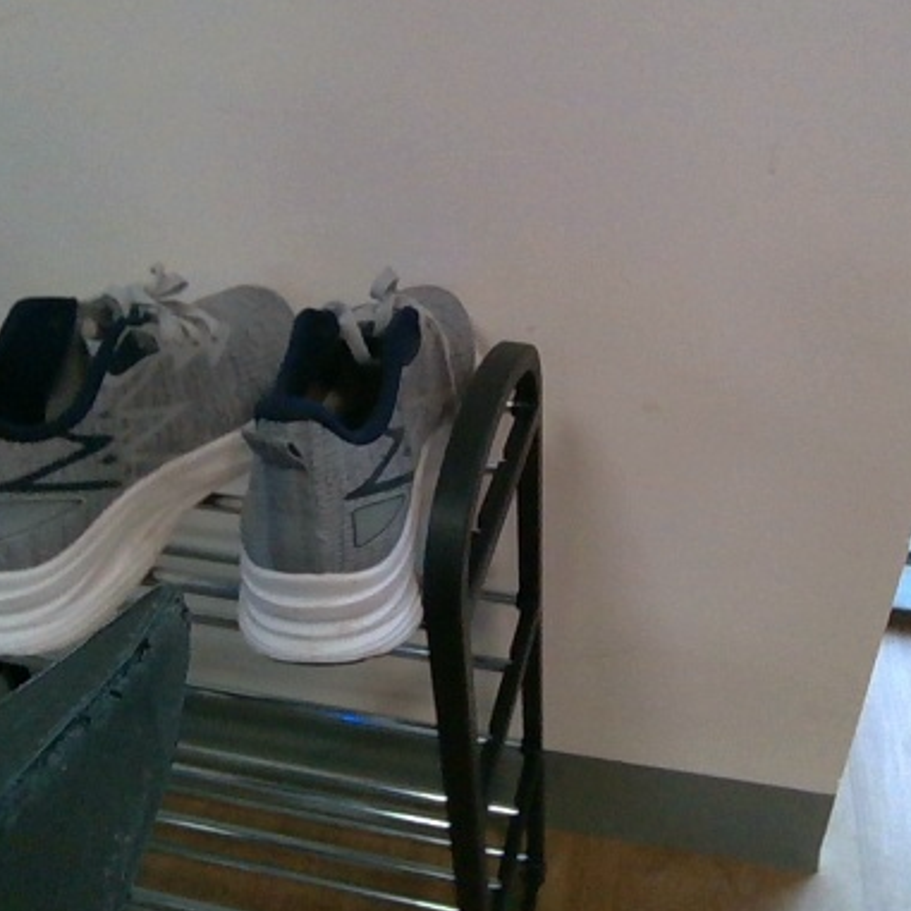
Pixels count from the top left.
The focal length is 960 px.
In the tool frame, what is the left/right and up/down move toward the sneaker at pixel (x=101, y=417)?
17.7 cm to the left / 13.2 cm down
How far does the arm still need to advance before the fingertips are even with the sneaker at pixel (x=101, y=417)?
Around 26.3 cm
